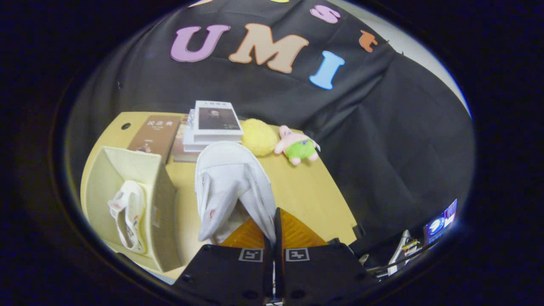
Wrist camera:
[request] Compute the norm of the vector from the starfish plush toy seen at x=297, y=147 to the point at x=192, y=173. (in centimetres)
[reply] 42.3 cm
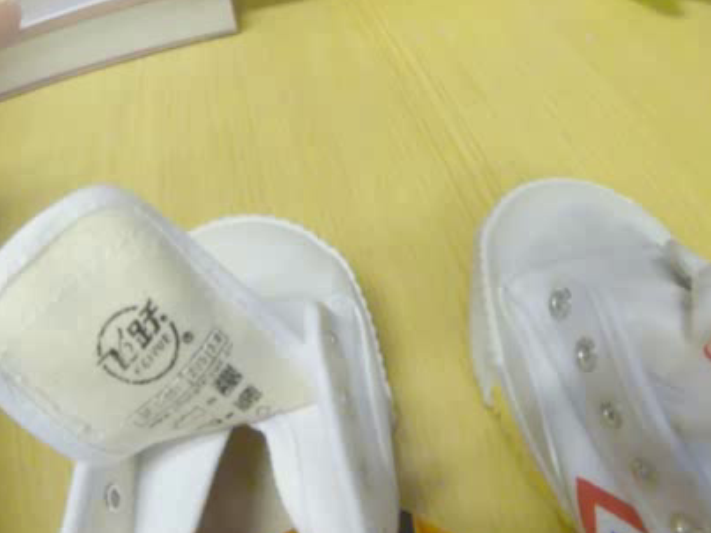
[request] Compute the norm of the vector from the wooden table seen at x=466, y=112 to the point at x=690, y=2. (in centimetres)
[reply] 27.0 cm
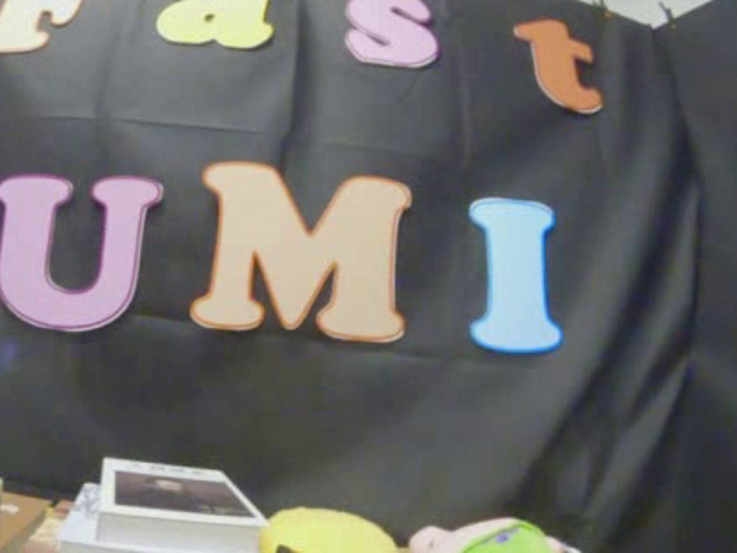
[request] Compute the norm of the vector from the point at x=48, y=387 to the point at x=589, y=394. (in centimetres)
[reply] 97.8 cm
